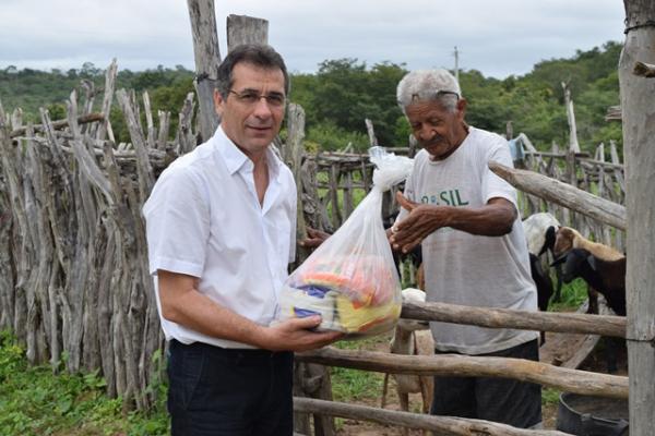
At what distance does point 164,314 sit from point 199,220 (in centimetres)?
28

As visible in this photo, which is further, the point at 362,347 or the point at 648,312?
the point at 362,347

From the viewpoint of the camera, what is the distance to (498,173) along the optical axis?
2344 mm

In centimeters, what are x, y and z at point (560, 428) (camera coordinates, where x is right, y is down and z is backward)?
(97, 88, -330)

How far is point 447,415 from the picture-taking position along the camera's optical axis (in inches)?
120

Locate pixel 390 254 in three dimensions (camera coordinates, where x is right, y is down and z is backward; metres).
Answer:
(0.19, 0.11, -2.39)

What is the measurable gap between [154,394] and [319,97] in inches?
1151

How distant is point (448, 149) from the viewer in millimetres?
2746

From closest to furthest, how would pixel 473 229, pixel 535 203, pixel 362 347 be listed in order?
pixel 473 229
pixel 362 347
pixel 535 203

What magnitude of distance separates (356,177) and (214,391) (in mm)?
11448

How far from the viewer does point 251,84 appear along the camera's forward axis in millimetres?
2164

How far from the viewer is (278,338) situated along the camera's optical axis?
2102 millimetres

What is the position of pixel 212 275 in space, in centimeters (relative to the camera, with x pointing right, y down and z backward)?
(-31, 15, -215)

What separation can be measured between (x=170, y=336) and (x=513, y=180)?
109 cm

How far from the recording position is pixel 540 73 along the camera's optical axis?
1800 inches

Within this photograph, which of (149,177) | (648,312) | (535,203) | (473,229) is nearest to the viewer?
(648,312)

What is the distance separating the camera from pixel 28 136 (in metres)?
5.82

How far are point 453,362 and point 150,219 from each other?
4.05ft

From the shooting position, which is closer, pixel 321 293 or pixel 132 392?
pixel 321 293

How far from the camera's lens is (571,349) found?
6926 mm

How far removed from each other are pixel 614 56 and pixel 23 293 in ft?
141

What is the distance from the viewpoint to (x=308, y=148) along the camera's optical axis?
15.9 meters

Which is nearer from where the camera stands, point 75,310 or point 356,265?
point 356,265
